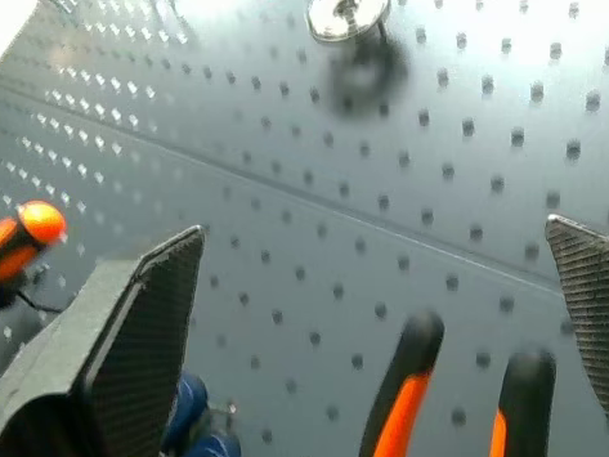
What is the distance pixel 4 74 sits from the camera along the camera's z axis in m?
0.543

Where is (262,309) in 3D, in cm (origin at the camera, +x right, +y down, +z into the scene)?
(-2.2, 4.1, 26.5)

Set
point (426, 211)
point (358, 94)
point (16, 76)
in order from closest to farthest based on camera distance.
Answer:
1. point (426, 211)
2. point (358, 94)
3. point (16, 76)

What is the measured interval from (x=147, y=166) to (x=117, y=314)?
0.998 ft

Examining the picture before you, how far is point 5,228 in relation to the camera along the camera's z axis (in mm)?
275

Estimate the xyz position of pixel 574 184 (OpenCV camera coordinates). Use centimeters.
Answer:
(11.4, -1.9, 20.9)

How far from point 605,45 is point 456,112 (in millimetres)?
73

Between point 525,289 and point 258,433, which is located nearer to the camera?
point 525,289

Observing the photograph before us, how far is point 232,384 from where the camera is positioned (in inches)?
10.17

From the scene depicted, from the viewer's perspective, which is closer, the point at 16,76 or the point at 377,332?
the point at 377,332

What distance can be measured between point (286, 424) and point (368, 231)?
9.8 cm

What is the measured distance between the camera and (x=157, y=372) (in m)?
0.079

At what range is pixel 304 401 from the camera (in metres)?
0.236

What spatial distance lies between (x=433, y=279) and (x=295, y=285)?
0.234 ft

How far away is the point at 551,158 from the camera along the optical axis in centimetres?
21.8

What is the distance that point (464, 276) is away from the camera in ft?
0.716

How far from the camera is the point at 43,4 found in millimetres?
560

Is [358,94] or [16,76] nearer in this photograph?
[358,94]

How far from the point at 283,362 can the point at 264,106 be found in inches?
6.29

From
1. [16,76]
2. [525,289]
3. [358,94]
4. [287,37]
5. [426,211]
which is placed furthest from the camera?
[16,76]

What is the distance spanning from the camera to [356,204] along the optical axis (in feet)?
0.854

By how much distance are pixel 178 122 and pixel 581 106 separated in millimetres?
254

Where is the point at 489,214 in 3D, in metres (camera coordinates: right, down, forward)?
(0.082, -0.006, 0.222)
